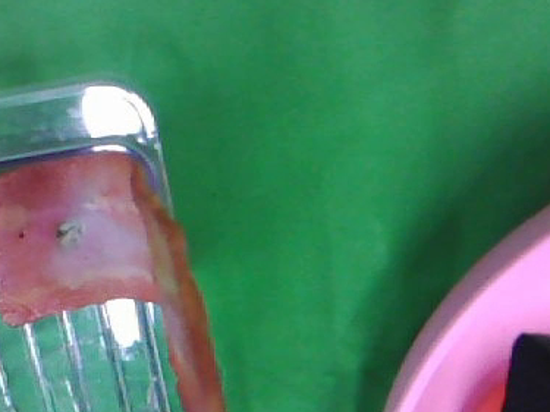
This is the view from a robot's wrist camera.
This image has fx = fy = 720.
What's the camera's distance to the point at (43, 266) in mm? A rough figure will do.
It's about 195 millimeters away.
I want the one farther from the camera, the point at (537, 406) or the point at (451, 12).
The point at (451, 12) is the more distant one.
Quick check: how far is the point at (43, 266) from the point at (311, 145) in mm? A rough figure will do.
About 81 millimeters apart.
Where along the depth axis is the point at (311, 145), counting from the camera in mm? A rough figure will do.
I'd estimate 195 millimeters.
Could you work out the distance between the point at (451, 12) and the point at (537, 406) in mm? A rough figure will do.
It comes to 110 millimeters.
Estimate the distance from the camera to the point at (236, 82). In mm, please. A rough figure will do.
That's 189 millimeters.
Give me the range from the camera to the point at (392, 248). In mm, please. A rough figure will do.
205 millimeters from the camera.
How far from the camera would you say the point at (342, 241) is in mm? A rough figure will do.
Close to 204 millimeters.
